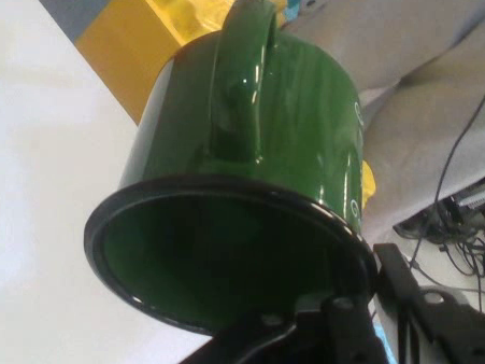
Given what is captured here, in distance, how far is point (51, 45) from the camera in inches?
21.91

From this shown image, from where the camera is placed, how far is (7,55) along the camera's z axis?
0.518 m

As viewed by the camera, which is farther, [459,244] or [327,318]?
[459,244]

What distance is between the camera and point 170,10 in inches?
33.30

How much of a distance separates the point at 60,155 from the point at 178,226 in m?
0.313

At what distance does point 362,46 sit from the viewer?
3.071ft

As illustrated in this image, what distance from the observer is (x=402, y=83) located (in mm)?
980

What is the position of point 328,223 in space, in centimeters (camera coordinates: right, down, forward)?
(2.1, 1.0, 16.0)

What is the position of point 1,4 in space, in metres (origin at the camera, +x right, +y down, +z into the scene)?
(-0.198, -0.146, 0.539)

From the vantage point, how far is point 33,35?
54.7 cm

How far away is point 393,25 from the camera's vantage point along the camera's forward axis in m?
0.905

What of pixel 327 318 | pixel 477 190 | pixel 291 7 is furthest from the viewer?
pixel 477 190

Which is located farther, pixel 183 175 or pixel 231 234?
pixel 231 234

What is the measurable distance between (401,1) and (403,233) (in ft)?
3.723

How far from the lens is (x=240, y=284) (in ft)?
0.727

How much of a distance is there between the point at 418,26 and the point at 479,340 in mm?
837

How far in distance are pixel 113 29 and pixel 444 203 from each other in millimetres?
1327
